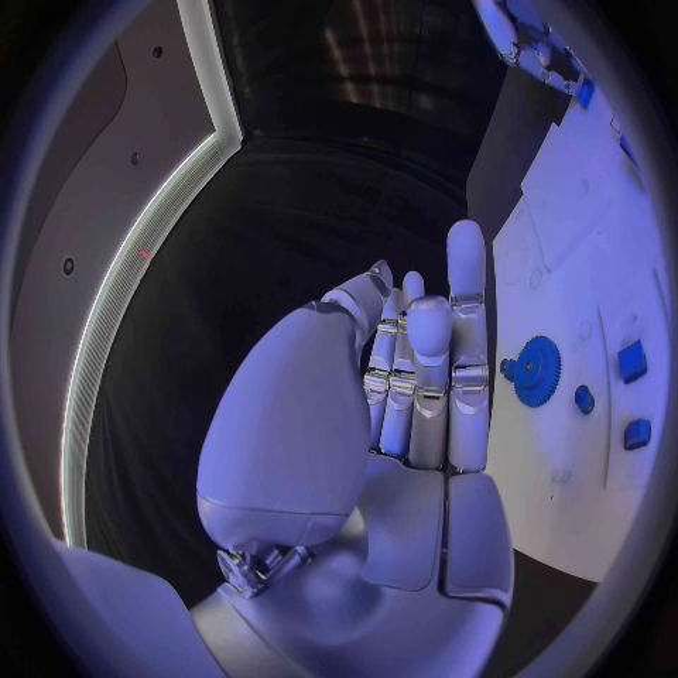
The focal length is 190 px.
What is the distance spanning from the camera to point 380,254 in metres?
0.674

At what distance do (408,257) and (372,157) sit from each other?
2.048ft

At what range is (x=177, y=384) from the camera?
23.18 inches

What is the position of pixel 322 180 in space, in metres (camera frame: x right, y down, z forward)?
(-0.095, -0.640, 0.837)

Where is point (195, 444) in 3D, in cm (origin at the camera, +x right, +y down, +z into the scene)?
(-51.6, 29.7, 52.1)

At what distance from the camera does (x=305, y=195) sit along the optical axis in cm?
80.9

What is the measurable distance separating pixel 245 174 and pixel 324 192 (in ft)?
2.007

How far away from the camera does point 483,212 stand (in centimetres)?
36.4

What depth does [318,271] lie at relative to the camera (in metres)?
0.669

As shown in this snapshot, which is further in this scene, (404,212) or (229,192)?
(229,192)

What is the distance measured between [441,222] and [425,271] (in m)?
0.264

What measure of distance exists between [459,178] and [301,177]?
903 mm

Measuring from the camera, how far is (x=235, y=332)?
2.070ft

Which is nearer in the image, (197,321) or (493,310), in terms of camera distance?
(493,310)

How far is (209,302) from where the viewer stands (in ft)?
2.235

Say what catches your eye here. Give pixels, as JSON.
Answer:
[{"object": "gear", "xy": [537, 370]}]

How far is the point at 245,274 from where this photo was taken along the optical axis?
70.0 cm

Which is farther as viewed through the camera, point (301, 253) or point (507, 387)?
point (301, 253)
